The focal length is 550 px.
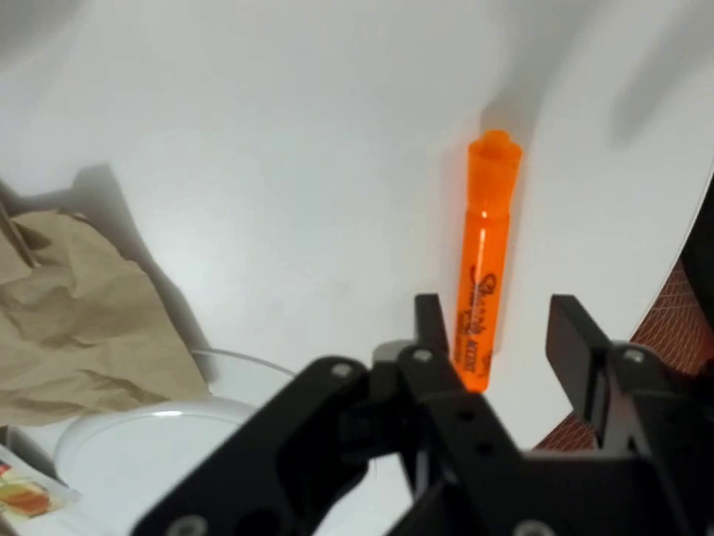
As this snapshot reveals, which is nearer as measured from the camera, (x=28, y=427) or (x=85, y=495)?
(x=28, y=427)

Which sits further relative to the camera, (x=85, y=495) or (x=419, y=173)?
(x=85, y=495)

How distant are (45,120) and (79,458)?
171mm

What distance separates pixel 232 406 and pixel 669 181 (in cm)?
21.2

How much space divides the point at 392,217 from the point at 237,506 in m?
0.14

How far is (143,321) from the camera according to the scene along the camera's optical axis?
0.23 meters

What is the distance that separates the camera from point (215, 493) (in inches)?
3.40

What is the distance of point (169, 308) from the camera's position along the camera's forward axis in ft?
0.75

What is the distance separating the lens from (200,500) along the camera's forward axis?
85 millimetres

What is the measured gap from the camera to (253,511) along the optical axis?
0.08 meters

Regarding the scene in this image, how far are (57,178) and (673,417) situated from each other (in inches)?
7.83

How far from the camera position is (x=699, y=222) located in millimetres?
1024

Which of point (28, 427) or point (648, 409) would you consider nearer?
point (648, 409)

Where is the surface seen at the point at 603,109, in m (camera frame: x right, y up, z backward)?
(0.086, 0.056, -0.185)

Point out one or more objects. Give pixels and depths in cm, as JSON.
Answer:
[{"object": "orange marker", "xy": [486, 261], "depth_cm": 19.8}, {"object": "brown napkins", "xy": [64, 321], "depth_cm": 22.5}]

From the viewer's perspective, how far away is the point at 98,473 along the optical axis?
0.934ft

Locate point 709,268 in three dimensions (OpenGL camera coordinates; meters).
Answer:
(0.728, -0.001, -1.081)

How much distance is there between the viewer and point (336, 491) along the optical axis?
11.6 cm
